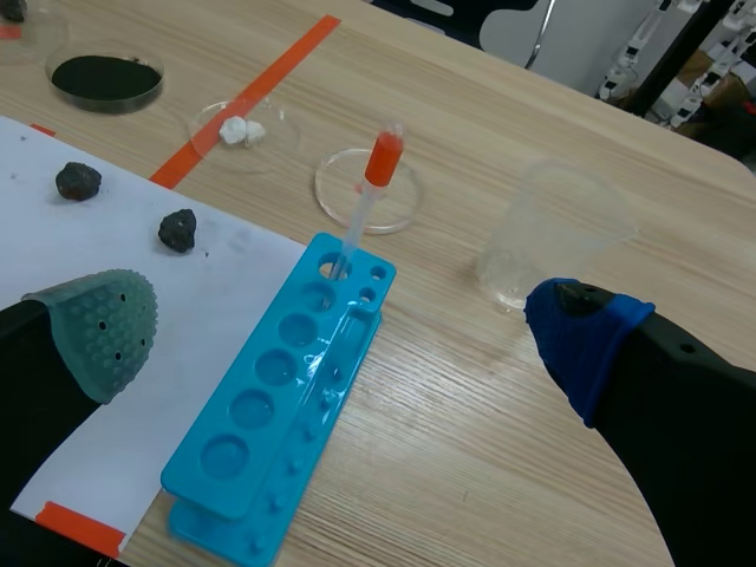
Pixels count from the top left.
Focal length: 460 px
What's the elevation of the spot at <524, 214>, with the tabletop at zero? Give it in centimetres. 8.2 centimetres
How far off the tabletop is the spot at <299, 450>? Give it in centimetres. 1.5 centimetres
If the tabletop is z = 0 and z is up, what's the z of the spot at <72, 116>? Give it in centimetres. 0.0 centimetres
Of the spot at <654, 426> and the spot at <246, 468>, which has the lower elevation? The spot at <246, 468>
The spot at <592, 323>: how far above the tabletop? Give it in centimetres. 20.9 centimetres
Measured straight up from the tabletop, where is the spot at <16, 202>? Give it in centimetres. 0.0 centimetres
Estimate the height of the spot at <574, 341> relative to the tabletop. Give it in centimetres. 20.2 centimetres
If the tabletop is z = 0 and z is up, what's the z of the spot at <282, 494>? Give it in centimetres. 1.6 centimetres
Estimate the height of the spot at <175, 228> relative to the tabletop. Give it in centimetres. 1.7 centimetres
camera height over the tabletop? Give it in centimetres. 28.0 centimetres
